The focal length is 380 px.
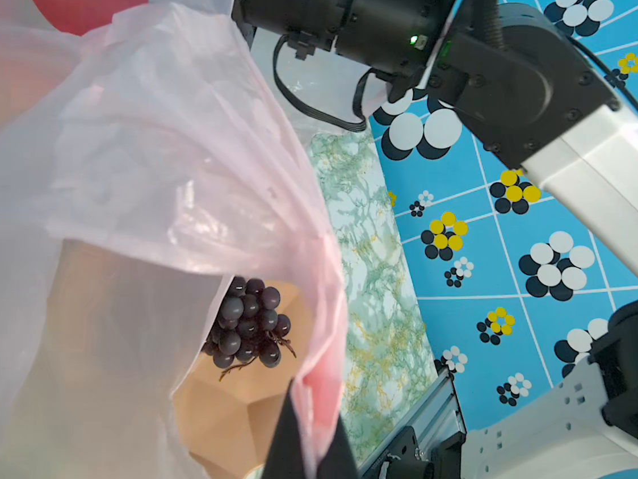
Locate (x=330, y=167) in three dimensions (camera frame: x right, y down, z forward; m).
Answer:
(0.020, -0.115, 0.627)

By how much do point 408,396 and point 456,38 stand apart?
0.59 metres

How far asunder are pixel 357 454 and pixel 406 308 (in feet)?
0.89

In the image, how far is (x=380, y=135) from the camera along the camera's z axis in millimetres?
846

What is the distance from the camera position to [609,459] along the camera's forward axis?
0.34 meters

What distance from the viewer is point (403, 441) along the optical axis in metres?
0.60

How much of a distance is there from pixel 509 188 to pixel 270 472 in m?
0.76

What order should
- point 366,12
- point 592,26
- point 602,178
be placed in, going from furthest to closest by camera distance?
1. point 592,26
2. point 602,178
3. point 366,12

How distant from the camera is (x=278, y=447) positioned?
0.07m

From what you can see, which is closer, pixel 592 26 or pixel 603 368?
pixel 603 368

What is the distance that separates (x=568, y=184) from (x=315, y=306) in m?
0.20

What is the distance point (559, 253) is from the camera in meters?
0.69

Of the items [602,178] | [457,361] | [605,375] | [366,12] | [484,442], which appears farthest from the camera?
[457,361]

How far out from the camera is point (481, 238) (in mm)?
754

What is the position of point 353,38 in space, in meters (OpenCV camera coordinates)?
(0.019, -0.101, 0.192)

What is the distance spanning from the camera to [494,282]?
75.0 cm

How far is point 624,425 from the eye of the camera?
305mm

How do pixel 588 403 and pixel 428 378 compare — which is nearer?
pixel 588 403

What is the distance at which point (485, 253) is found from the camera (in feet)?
2.47

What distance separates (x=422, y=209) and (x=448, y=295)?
168mm

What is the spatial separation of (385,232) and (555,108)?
54.6 centimetres

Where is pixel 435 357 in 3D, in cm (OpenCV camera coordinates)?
(23.6, 21.5, 82.3)
